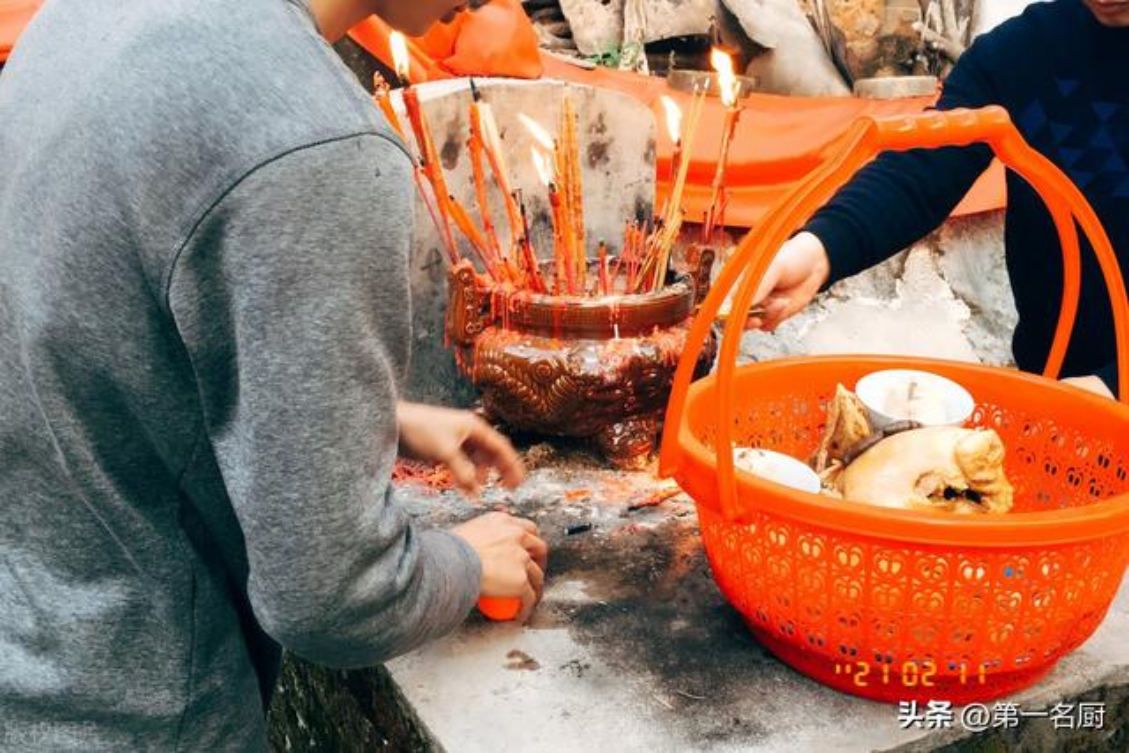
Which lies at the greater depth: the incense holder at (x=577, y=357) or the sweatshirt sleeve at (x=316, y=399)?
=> The incense holder.
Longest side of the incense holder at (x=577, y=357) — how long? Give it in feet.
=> 0.9 feet.
